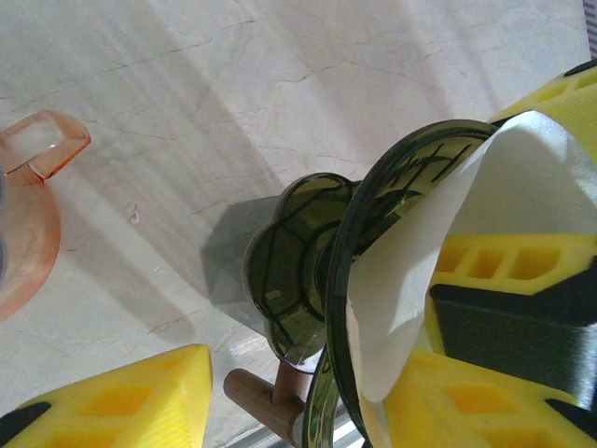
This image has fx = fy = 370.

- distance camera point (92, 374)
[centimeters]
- 21.2 centimetres.
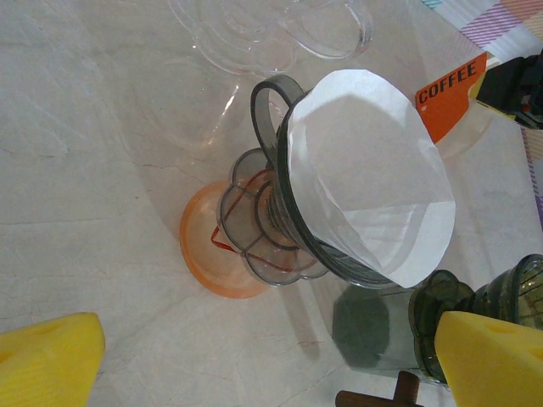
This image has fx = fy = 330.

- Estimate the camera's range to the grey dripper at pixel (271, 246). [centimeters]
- 21.2 centimetres.
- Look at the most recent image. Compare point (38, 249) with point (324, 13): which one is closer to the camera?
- Point (38, 249).
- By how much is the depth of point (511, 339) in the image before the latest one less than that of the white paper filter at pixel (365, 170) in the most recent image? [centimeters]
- 11.5 centimetres.
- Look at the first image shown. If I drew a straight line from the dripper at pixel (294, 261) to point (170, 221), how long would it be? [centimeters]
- 10.9 centimetres.
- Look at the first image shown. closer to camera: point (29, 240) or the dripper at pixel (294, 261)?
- The dripper at pixel (294, 261).
